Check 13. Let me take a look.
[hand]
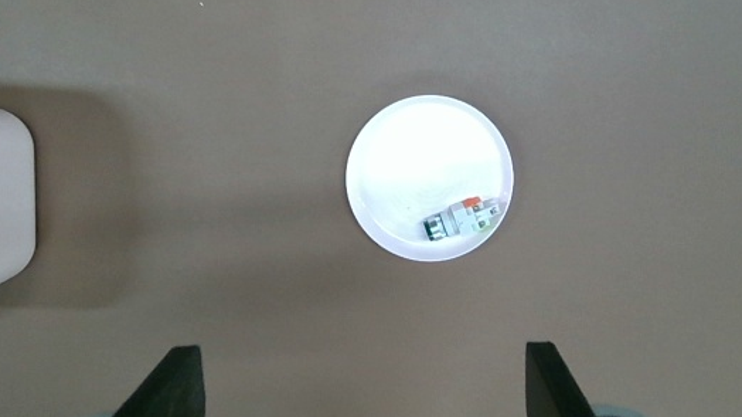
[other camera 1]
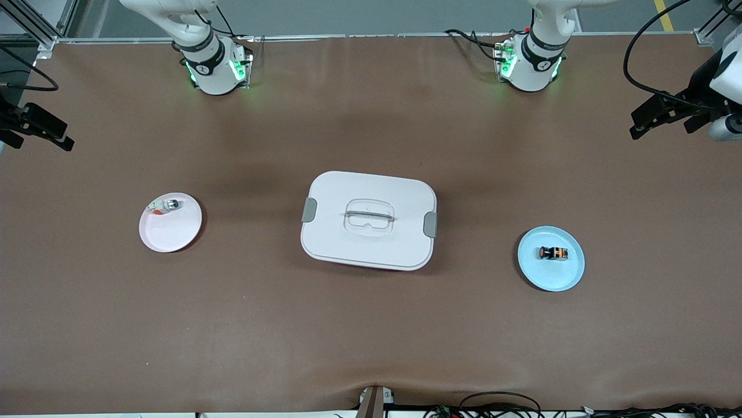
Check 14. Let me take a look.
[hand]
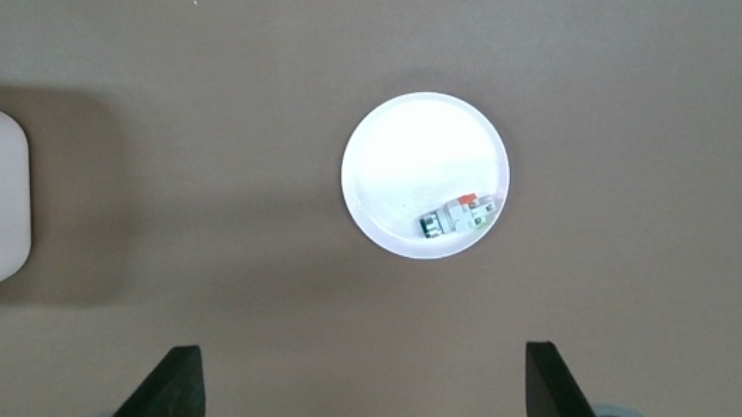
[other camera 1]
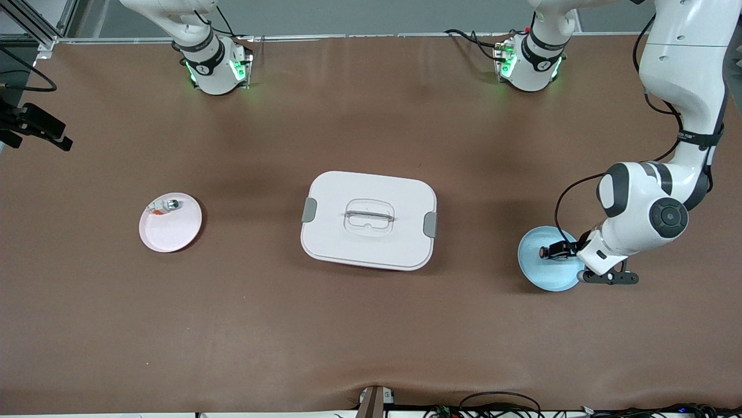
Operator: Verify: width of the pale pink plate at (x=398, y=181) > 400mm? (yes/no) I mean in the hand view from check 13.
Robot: no
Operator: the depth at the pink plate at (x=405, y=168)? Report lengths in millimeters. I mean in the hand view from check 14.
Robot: roughly 619mm
